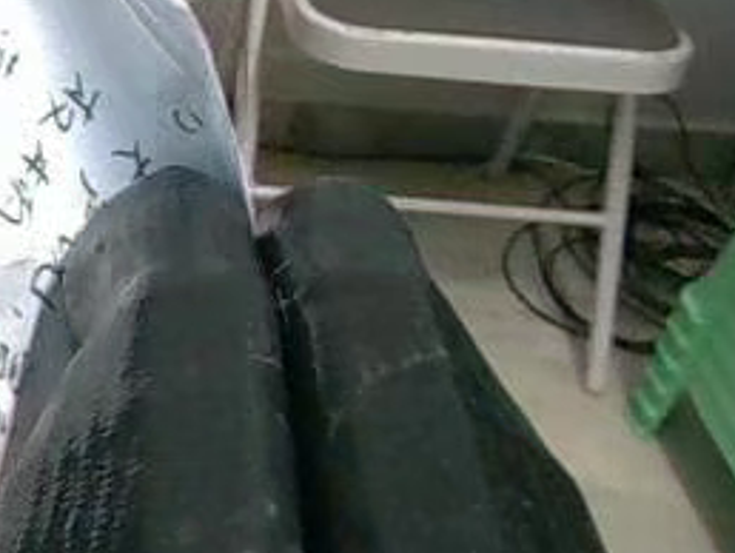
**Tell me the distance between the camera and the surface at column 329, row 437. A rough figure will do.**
about 6 cm

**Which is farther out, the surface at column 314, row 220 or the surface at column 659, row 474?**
the surface at column 659, row 474

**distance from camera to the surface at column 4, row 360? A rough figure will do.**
about 9 cm

